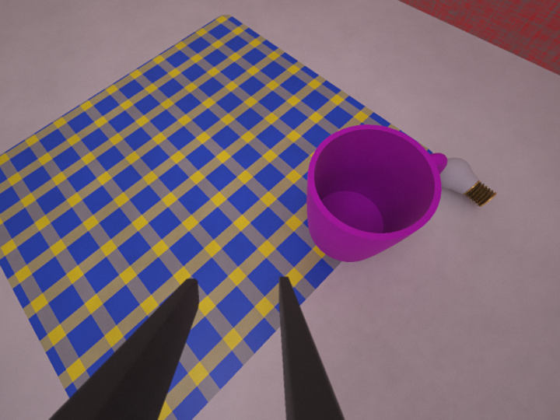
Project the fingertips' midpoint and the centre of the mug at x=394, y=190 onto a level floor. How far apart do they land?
about 9.6 centimeters
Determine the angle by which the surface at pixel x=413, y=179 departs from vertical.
about 1°
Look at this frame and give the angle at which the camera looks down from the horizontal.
about 68°
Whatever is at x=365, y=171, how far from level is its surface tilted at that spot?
about 87°
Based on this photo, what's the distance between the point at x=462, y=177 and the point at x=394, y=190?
about 6.7 centimeters
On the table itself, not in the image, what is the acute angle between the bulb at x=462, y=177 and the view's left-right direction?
about 49°
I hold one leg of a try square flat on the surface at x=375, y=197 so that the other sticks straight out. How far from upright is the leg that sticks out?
about 84°
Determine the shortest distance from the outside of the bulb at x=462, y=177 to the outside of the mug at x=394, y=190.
about 2.8 centimeters
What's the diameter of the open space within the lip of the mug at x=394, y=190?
about 7.0 centimeters
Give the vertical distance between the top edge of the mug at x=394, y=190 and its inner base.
about 8.1 centimeters
